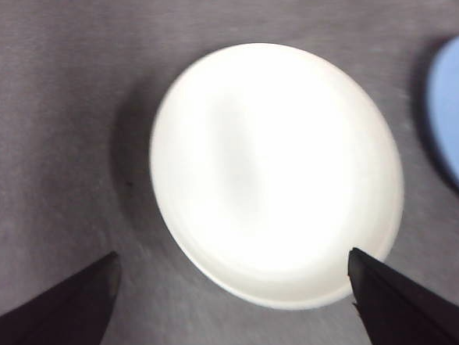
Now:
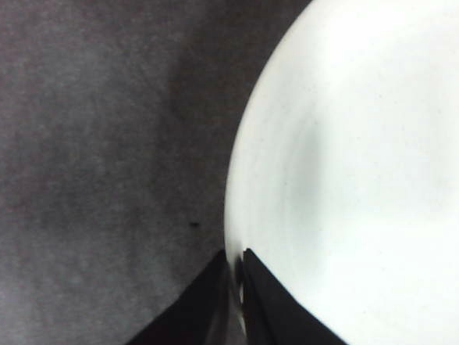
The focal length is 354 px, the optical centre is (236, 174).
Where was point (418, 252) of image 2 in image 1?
[248, 193]
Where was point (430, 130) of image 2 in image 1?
[247, 135]
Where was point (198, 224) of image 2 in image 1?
[131, 184]
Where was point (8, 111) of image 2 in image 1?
[26, 125]
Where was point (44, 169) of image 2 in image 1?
[45, 154]
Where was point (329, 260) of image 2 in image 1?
[203, 197]
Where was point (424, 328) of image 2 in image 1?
[256, 231]
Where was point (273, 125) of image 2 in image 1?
[170, 128]
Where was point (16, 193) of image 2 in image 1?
[27, 167]
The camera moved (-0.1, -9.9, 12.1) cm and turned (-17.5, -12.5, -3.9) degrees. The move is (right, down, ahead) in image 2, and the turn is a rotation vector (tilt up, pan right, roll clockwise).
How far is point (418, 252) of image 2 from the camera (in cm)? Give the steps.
Same point in image 1: (248, 193)
Lens distortion: small
Without the rotation = (248, 193) rotated by (17.5, 12.5, 3.9) degrees = (332, 85)
Shift in y = 85 − 252 = -167 px
Pixels from centre = 85 − 174 = -89 px
Depth = (focal length × move down − pixels from centre × move ahead) ÷ shift = (354 × (-9.9) − (-89) × 12.1) ÷ (-167) = (-3504.6 − (-1076.9)) ÷ (-167) = -2427.7 ÷ (-167) = 14.5 cm
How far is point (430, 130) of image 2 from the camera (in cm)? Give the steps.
Same point in image 1: (247, 135)
Lens distortion: small
Without the rotation = (247, 135) rotated by (17.5, 12.5, 3.9) degrees = (338, 18)
Shift in y = 18 − 130 = -112 px
Pixels from centre = 18 − 174 = -156 px
Depth = (focal length × move down − pixels from centre × move ahead) ÷ shift = (354 × (-9.9) − (-156) × 12.1) ÷ (-112) = (-3504.6 − (-1887.6)) ÷ (-112) = -1617 ÷ (-112) = 14.4 cm
